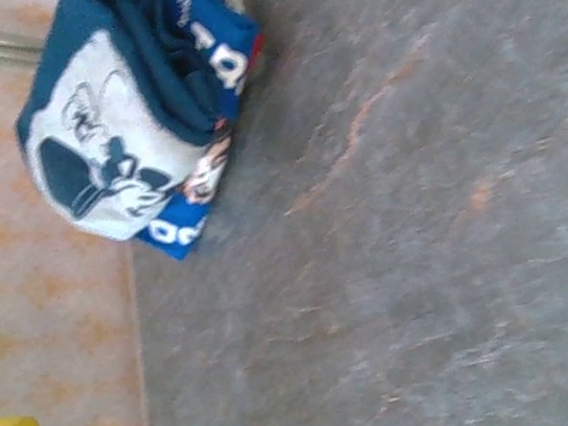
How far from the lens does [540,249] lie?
0.888 ft

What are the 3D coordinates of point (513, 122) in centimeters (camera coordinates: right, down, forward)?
(12.1, -4.8, 28.5)

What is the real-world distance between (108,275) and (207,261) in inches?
12.38

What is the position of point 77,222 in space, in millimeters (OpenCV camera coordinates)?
(-194, 10, 533)

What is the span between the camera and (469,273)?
1.003ft

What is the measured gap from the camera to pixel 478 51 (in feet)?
0.995

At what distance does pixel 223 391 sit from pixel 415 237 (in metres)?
0.295

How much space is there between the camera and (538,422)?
0.271 metres

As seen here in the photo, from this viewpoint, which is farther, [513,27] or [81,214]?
[81,214]

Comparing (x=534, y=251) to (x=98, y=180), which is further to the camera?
(x=98, y=180)

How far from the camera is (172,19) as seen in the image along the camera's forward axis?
1.460 ft

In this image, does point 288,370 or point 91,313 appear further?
point 91,313

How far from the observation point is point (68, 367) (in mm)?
768

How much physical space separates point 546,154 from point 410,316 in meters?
0.130

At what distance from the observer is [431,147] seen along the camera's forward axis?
33.1 centimetres

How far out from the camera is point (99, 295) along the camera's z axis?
2.659ft

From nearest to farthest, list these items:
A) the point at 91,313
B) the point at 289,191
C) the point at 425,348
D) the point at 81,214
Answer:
1. the point at 425,348
2. the point at 289,191
3. the point at 81,214
4. the point at 91,313

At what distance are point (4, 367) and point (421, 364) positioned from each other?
1.972 ft

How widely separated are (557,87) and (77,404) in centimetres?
72.7

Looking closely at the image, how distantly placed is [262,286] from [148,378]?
0.303 metres

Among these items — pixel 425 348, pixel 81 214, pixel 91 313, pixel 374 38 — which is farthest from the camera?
pixel 91 313

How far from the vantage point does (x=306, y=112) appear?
1.414 ft

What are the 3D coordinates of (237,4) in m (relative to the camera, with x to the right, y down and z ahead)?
(-0.041, -0.184, 0.498)
